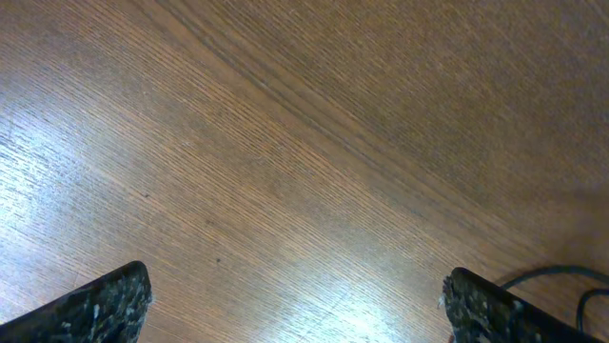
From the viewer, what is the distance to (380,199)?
0.720 ft

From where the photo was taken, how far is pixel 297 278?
23.3 cm

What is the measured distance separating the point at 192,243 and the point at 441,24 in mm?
220

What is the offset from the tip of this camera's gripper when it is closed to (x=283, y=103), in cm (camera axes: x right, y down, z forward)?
(-1.3, -7.8, 10.3)

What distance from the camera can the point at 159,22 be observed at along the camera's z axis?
182mm

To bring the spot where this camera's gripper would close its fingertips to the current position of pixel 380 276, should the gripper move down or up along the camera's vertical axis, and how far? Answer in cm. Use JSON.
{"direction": "down", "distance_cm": 4.6}

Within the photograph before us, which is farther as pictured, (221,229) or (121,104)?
(221,229)

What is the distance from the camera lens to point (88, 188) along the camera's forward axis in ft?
0.675

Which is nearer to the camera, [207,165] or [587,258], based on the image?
[207,165]

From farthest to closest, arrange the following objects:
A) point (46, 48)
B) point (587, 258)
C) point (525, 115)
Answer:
1. point (587, 258)
2. point (525, 115)
3. point (46, 48)

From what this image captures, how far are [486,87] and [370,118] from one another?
8.0 centimetres

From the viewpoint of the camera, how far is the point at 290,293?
0.775ft

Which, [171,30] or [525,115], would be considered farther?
[525,115]

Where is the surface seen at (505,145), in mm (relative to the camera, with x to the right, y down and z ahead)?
(140, -19, 214)

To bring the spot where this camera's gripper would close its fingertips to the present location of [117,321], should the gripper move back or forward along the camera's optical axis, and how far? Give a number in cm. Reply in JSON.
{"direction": "back", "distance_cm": 1.7}

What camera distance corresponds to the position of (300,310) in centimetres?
24.1

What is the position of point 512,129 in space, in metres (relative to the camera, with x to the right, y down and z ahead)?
(0.143, -0.030, 0.211)

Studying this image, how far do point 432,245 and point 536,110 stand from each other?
11.7cm

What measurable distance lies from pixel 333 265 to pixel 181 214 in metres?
0.116

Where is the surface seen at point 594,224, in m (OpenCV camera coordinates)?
(0.221, 0.040, 0.234)

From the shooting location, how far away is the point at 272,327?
24.4 centimetres

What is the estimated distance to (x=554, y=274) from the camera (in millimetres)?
245

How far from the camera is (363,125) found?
0.672ft

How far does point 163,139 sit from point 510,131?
0.769 ft

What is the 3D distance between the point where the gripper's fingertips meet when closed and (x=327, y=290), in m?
0.154

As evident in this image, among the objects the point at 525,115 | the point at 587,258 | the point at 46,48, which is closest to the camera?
the point at 46,48

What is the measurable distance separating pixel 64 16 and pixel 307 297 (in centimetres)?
24.3
